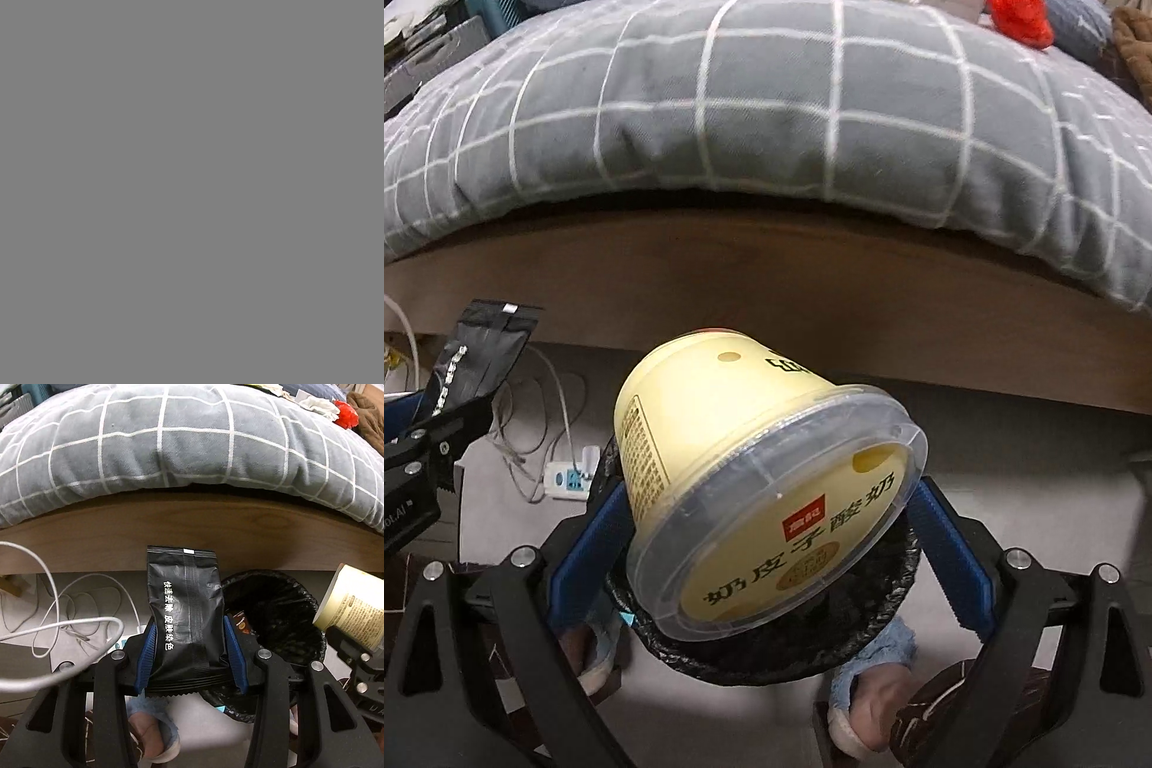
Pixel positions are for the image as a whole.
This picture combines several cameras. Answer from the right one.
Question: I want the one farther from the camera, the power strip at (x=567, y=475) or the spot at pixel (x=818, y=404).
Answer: the power strip at (x=567, y=475)

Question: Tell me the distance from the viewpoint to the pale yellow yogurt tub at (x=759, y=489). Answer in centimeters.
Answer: ~7 cm

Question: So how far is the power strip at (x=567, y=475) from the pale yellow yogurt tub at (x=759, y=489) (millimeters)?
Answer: ~567 mm

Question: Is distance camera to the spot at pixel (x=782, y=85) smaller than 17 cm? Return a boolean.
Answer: true

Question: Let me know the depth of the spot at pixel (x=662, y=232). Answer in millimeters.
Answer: ~182 mm

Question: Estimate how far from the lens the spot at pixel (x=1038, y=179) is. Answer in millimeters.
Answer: ~98 mm

